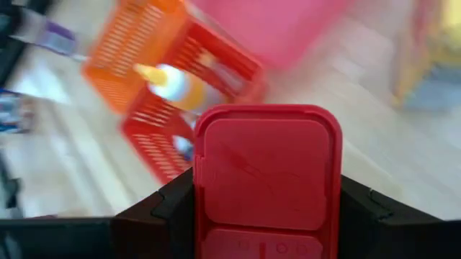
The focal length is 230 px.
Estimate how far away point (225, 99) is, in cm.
26.1
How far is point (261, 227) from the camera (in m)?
0.076
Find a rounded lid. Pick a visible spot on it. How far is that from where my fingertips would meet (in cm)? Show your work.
Where the fingertips would meet: pixel (255, 170), depth ≈ 10.9 cm
Rounded lid: pixel (269, 173), depth ≈ 7.3 cm
Forward = object depth - fingertip depth = 7.3 - 10.9 = -3.6 cm
Right of the fingertips ≈ 0.1 cm
Down from the fingertips ≈ -0.5 cm
Total distance = √(forward² + right² + down²) = √((-3.6)² + 0.1² + (-0.5)²) = 3.6 cm
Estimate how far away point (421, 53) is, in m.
0.199
